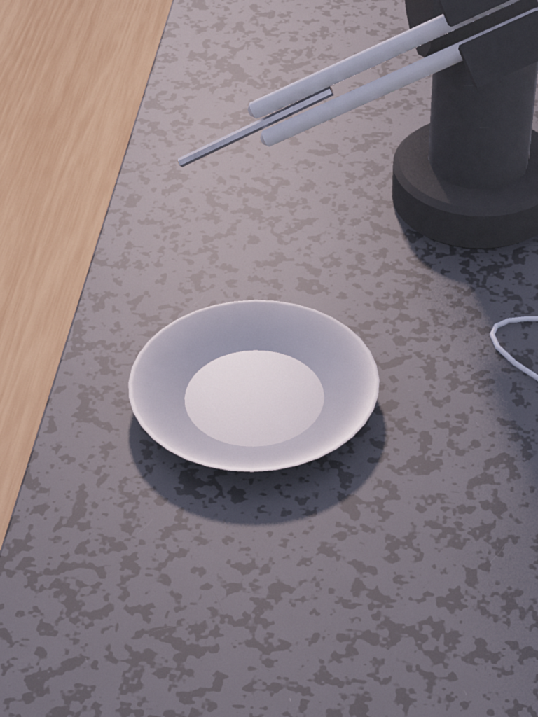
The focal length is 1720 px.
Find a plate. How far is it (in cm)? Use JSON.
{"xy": [253, 385], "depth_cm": 106.7}
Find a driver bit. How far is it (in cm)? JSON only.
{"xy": [256, 126], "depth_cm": 64.3}
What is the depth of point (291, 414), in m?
1.047
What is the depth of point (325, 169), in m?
1.240
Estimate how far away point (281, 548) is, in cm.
97.2
